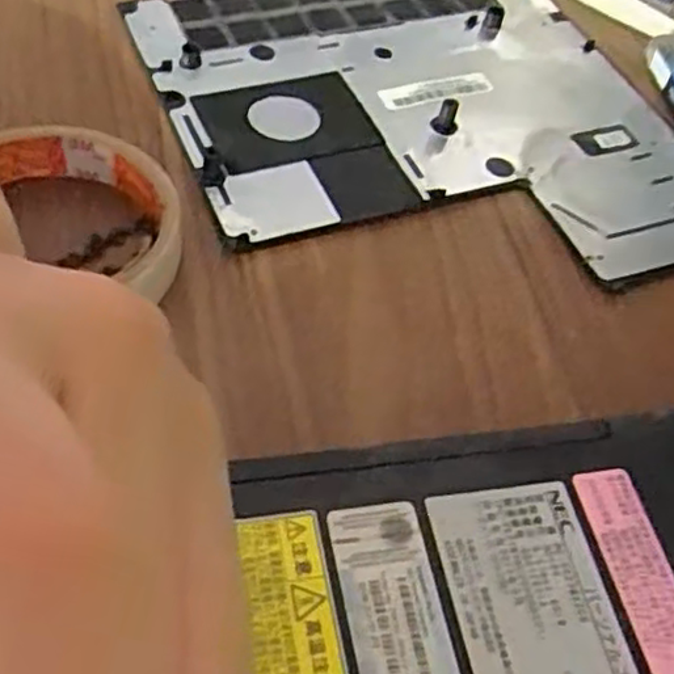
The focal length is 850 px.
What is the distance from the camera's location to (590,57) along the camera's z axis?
414 mm

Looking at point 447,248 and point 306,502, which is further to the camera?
point 447,248

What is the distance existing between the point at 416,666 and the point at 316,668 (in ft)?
0.076

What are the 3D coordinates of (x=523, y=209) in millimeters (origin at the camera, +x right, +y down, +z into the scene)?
(75, -52, 347)

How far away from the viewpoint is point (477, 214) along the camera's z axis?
0.341 metres

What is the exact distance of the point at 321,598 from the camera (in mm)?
207

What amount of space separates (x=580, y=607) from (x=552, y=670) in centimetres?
1.8

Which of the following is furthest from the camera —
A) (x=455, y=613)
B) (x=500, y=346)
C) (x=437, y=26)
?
(x=437, y=26)

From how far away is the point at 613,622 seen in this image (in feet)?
0.702

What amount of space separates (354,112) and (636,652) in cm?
24.0

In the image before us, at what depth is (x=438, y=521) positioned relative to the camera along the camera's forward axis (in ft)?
0.729

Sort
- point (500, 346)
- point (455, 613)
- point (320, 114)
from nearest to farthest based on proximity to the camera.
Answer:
point (455, 613), point (500, 346), point (320, 114)

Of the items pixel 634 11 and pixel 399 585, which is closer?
pixel 399 585

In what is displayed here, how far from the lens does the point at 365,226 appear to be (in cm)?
32.7

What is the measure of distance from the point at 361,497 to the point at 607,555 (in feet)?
0.211

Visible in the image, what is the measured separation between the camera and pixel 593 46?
0.418 meters

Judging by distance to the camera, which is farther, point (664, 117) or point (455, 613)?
point (664, 117)

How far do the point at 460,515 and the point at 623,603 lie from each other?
0.144ft

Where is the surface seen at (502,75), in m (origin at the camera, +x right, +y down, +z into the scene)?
(0.076, -0.121, 0.392)

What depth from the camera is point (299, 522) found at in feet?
0.709

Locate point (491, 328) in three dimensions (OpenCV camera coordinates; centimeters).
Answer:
(5.7, -0.3, 31.7)

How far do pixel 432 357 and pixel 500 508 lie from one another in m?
0.087

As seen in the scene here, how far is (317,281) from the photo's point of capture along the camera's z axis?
31.0 centimetres
